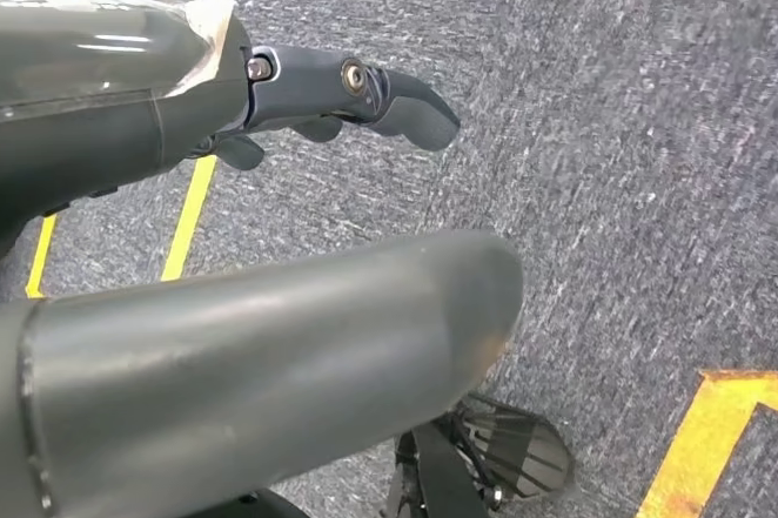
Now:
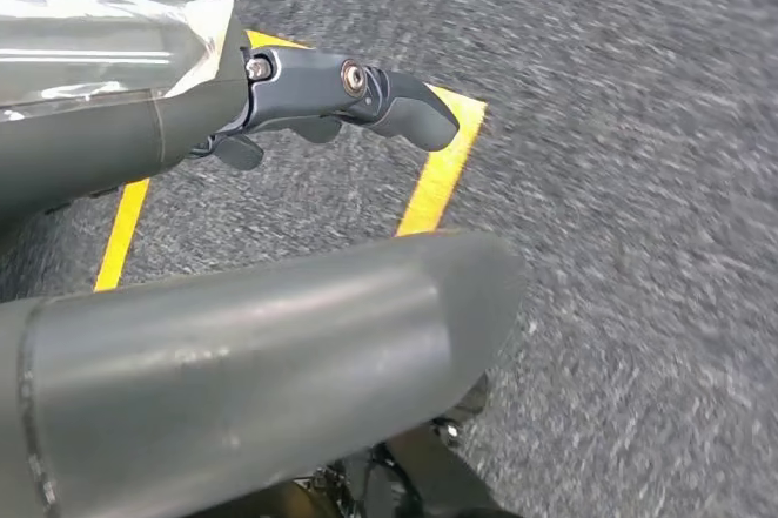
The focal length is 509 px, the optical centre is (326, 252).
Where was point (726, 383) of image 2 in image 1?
out of view
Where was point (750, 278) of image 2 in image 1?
out of view
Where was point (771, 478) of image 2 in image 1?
out of view
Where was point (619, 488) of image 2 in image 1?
out of view
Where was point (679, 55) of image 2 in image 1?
out of view
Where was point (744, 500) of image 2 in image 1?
out of view
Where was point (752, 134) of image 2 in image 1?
out of view
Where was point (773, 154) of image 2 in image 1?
out of view
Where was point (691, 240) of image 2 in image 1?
out of view
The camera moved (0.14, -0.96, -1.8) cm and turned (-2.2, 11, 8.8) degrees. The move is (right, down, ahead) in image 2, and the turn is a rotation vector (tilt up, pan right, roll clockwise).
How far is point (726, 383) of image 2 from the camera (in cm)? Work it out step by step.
Same point in image 1: out of view, so can't triangulate
Depth by eye ~ 28.0 cm
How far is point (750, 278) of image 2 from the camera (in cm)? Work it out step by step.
Same point in image 1: out of view, so can't triangulate
Depth by eye ~ 27.5 cm
